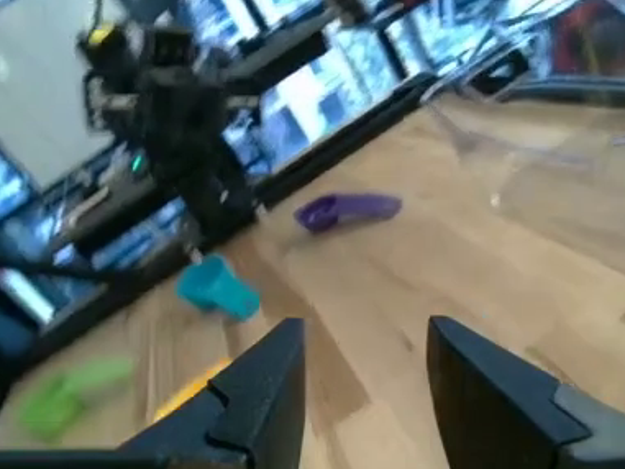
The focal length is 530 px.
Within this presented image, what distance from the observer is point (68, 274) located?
0.720m

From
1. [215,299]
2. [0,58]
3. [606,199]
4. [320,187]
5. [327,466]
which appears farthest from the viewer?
[0,58]

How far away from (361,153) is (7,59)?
2395mm

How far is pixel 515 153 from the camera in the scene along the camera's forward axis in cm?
49.9

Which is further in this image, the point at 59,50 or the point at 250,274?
the point at 59,50

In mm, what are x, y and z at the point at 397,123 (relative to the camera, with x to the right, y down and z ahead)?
(122, -158, 767)

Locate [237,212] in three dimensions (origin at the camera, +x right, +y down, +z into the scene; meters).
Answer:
(-0.104, -0.030, 0.742)

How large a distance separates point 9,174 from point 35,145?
29.7 centimetres

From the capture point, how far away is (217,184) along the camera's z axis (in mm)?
737

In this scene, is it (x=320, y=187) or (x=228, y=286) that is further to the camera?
(x=320, y=187)

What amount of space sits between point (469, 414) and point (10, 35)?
291.6 cm

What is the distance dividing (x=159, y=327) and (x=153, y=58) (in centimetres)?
29.5

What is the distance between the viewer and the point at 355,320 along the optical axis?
1.363 ft

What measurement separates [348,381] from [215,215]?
42.7 cm

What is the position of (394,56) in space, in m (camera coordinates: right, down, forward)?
(0.346, -0.750, 2.262)

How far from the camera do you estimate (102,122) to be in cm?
51.5

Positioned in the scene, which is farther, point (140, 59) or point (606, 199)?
point (140, 59)

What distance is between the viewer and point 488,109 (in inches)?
24.59

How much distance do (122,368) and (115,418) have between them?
0.055 m

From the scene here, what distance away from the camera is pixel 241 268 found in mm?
628

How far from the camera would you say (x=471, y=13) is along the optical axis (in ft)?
8.375

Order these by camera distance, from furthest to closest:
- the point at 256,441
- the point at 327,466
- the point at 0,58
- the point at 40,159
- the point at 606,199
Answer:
the point at 40,159
the point at 0,58
the point at 606,199
the point at 327,466
the point at 256,441

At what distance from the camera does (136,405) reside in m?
0.486
